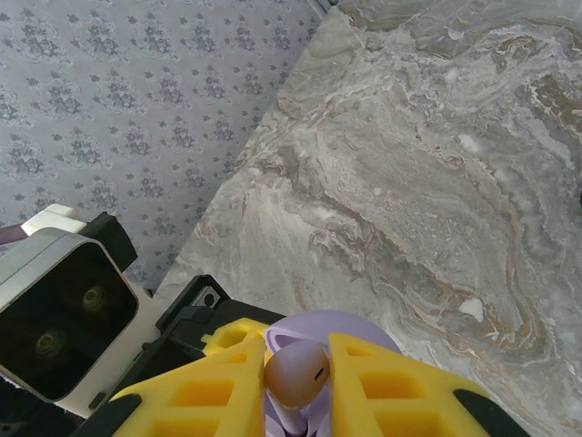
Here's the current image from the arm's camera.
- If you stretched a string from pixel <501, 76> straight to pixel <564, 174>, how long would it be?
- roughly 14.6 centimetres
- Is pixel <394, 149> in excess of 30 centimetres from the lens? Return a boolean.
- True
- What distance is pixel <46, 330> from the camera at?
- That's 10.8 centimetres.
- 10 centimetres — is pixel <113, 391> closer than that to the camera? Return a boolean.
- False
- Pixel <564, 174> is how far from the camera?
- Its depth is about 30.9 centimetres.
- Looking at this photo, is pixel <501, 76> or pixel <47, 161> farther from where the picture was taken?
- Looks like pixel <47, 161>.
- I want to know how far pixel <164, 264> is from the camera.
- The depth is 76.0 centimetres.
